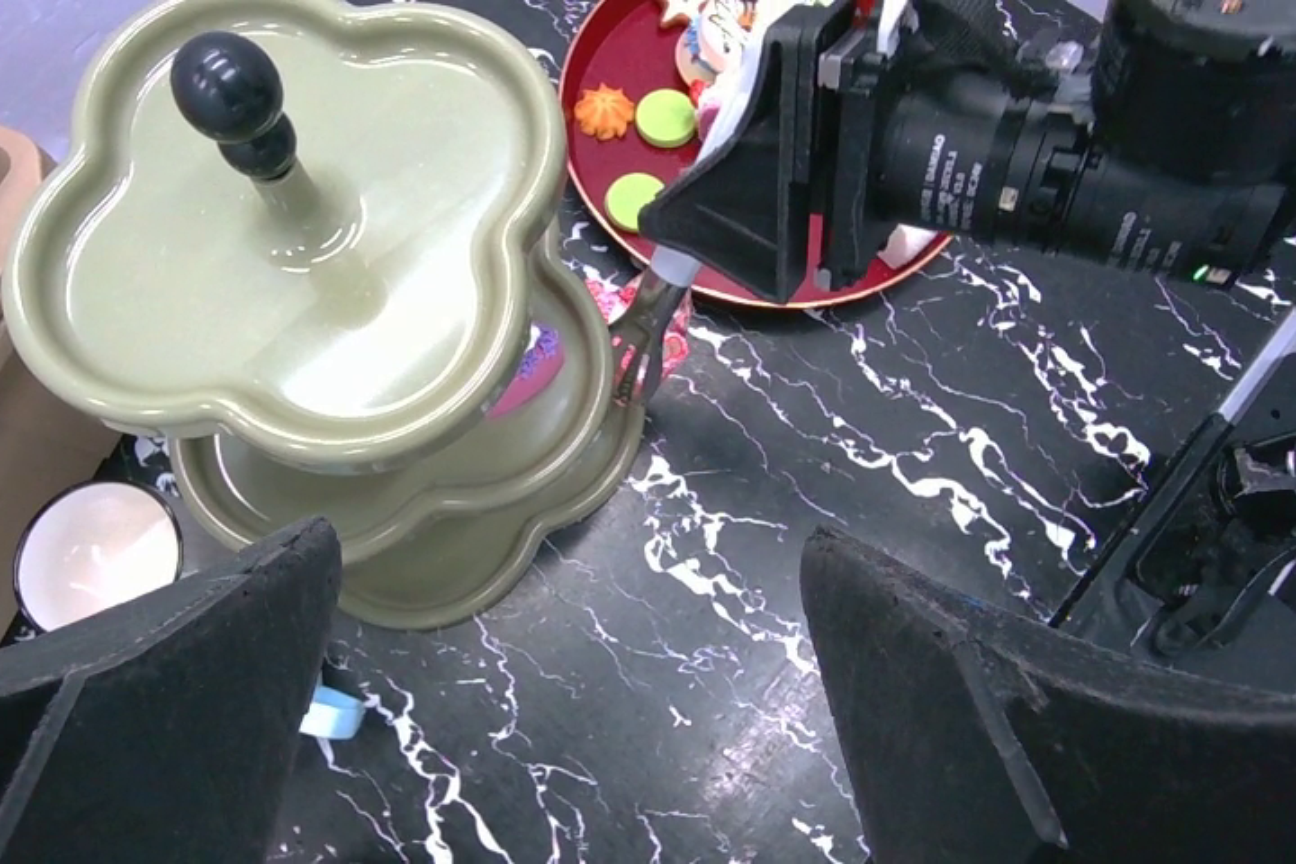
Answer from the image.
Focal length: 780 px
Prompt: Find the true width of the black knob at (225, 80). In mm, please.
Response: 27 millimetres.

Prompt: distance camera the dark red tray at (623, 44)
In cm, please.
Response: 58.1 centimetres.

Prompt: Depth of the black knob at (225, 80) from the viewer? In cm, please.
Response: 21.0 centimetres.

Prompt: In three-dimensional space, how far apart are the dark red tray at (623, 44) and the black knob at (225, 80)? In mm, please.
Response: 440 millimetres.

